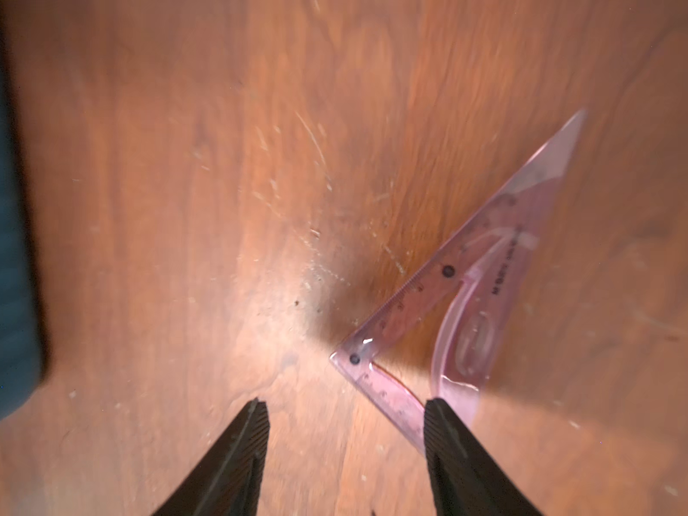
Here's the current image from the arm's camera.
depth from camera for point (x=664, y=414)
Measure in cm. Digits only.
9.6
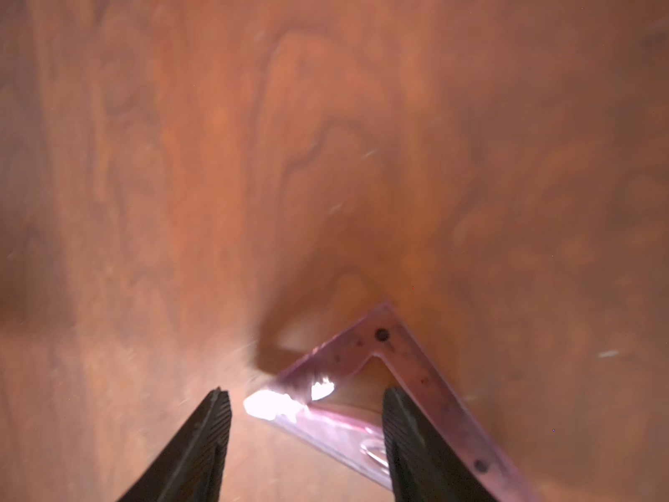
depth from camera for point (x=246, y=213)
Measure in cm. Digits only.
9.8
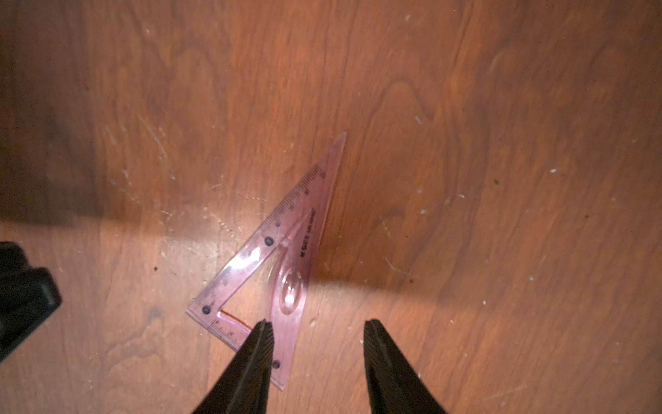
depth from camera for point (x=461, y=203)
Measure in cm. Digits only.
10.4
